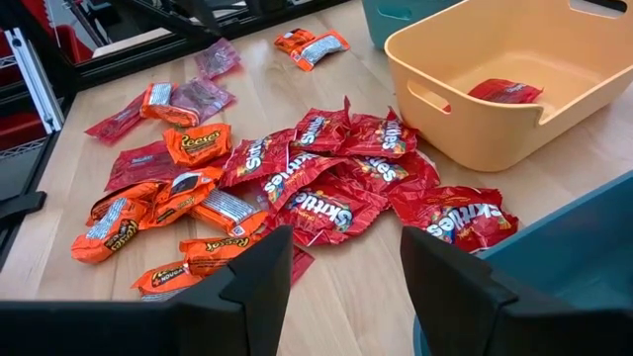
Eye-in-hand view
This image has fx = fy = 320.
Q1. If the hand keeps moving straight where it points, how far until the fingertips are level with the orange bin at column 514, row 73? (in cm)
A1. 26.1 centimetres.

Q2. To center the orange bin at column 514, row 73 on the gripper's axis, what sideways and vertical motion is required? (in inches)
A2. Right: 7.8 inches, up: 1.7 inches.

